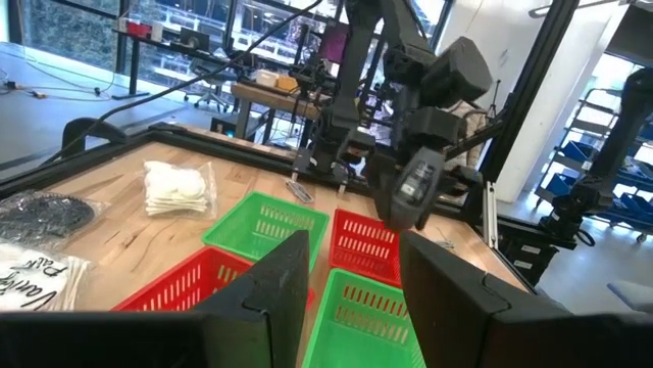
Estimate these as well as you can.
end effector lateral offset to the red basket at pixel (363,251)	right: 4.1 cm
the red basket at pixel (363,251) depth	49.4 cm
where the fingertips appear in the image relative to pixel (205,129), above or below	below
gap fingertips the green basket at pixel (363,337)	26.3 cm
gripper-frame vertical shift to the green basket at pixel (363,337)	down: 20.3 cm
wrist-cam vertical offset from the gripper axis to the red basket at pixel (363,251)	down: 20.4 cm
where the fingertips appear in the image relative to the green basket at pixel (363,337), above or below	above
